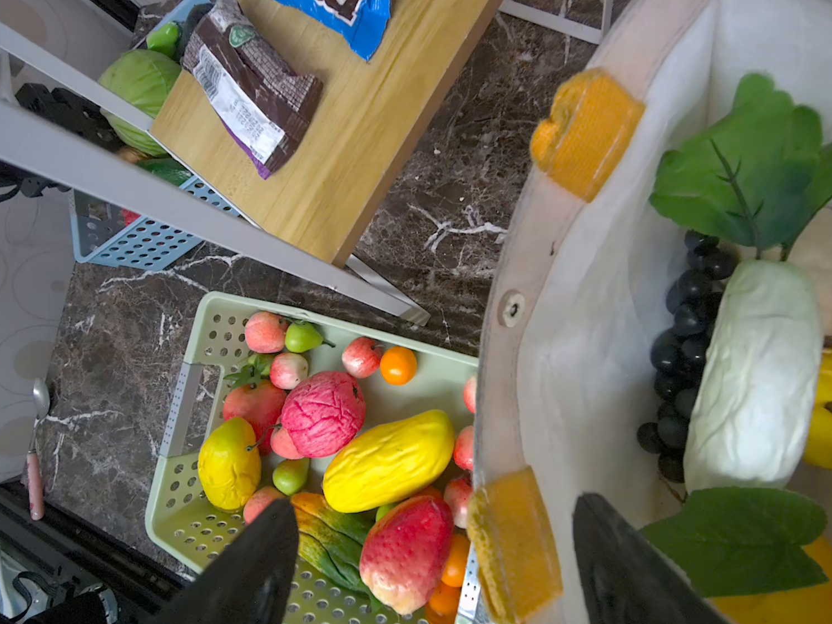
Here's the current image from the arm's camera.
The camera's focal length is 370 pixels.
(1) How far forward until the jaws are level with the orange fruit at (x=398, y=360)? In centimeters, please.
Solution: 20.6 cm
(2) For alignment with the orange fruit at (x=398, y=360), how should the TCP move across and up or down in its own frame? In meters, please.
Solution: left: 0.030 m and down: 0.099 m
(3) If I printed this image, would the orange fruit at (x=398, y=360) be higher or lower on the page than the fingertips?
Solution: higher
